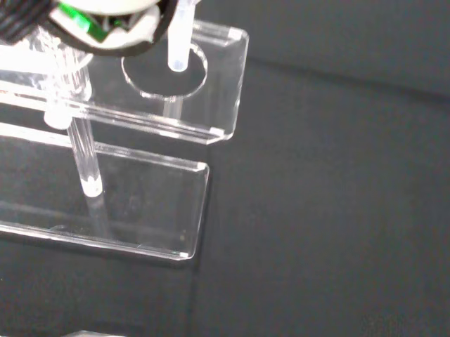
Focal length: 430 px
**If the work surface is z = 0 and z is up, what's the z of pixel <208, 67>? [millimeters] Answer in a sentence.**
Pixel <208, 67> is 189 millimeters above the work surface.

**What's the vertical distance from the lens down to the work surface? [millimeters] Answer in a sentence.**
The lens's height over the work surface is 370 millimeters.

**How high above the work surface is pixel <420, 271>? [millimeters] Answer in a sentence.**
Pixel <420, 271> is 0 millimeters above the work surface.

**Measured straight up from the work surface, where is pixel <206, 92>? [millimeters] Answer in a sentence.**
Pixel <206, 92> is 189 millimeters above the work surface.

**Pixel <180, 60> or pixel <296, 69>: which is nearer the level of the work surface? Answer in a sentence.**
The one that's lower is pixel <296, 69>.

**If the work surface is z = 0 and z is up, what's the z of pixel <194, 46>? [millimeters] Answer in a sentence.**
Pixel <194, 46> is 189 millimeters above the work surface.

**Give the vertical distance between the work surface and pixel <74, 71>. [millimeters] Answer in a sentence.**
Relative to the work surface, the height of pixel <74, 71> is 186 millimeters.

